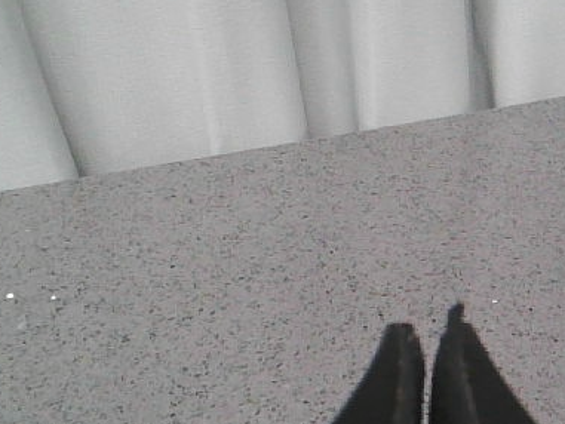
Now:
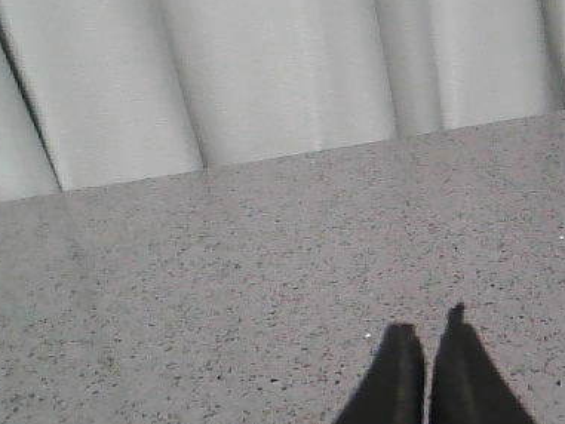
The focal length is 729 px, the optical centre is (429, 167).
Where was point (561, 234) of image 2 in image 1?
[494, 298]
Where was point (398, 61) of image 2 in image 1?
[309, 54]
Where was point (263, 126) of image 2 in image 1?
[149, 126]
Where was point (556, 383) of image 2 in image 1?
out of view
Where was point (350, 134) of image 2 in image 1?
[254, 137]
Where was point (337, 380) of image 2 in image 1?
out of view
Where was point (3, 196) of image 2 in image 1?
out of view
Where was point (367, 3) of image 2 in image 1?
out of view
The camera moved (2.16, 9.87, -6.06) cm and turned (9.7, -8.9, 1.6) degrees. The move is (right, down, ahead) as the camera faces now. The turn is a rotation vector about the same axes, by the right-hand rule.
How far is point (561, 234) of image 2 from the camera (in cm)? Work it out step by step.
In image 1: (494, 298)
Lens distortion: small
With the camera's turn undone = (494, 298) rotated by (-9.7, 8.9, -1.6) degrees = (623, 433)
Shift in y = 433 − 234 = 199 px
Pixels from centre = 433 − 167 = 266 px
Depth = (focal length × move down − pixels from centre × move ahead) ÷ shift = (729 × 9.87 − 266 × (-6.06)) ÷ 199 = (7195.23 − (-1611.96)) ÷ 199 = 8807.19 ÷ 199 = 44.3 cm
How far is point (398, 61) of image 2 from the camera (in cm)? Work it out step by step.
In image 1: (309, 54)
Lens distortion: small
With the camera's turn undone = (309, 54) rotated by (-9.7, 8.9, -1.6) degrees = (423, 181)
Shift in y = 181 − 61 = 120 px
Pixels from centre = 181 − 167 = 14 px
Depth = (focal length × move down − pixels from centre × move ahead) ÷ shift = (729 × 9.87 − 14 × (-6.06)) ÷ 120 = (7195.23 − (-84.84)) ÷ 120 = 7280.07 ÷ 120 = 60.7 cm
